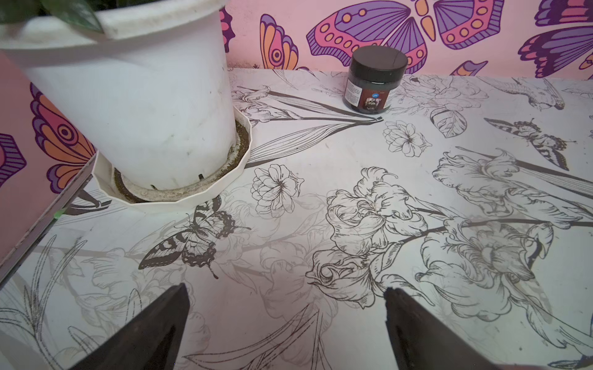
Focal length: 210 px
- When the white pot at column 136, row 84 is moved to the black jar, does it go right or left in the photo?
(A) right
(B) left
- A
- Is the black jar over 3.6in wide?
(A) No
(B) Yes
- A
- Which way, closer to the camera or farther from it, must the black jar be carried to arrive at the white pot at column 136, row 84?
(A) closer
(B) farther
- A
